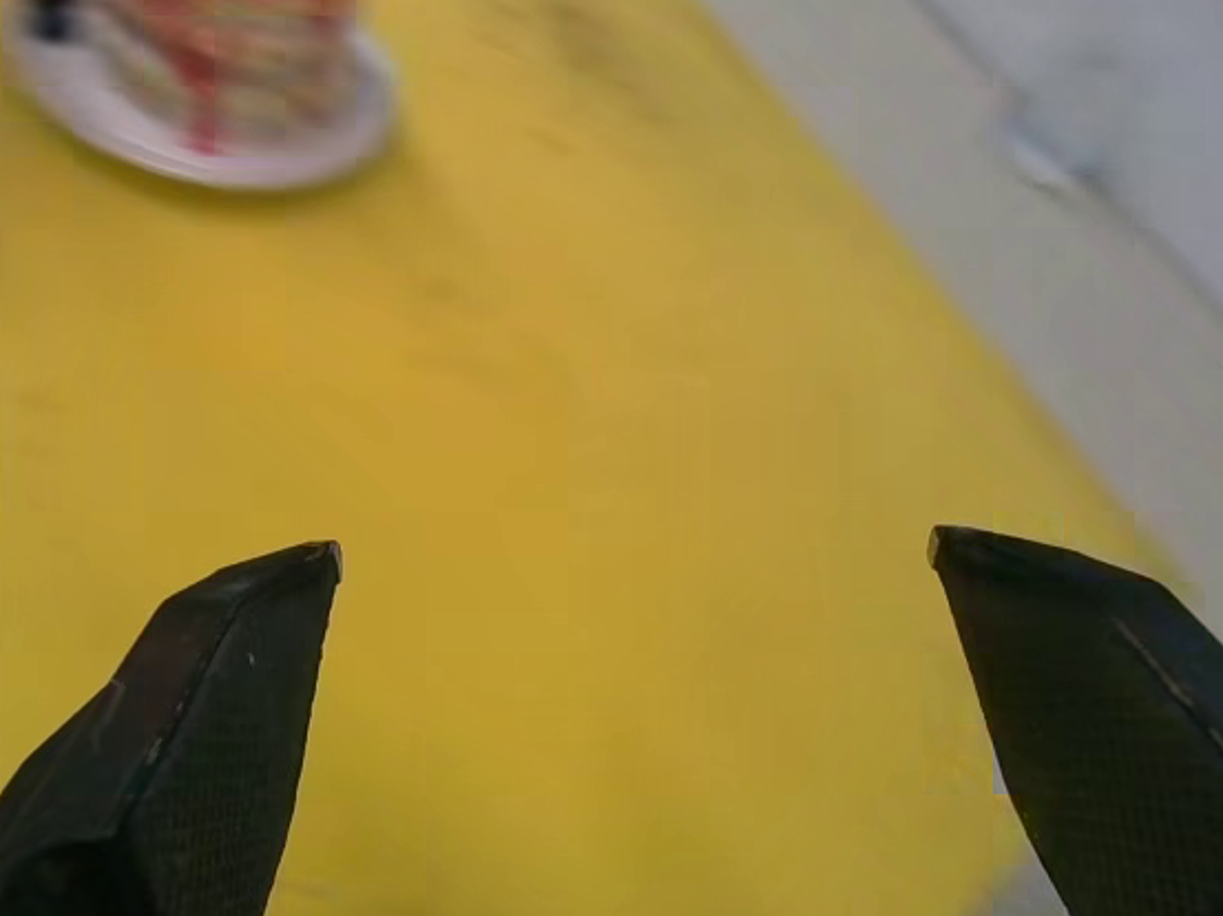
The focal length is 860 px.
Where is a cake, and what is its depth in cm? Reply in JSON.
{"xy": [226, 38], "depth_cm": 23.7}
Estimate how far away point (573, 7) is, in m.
0.42
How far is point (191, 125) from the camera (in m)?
0.26
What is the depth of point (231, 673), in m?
0.07
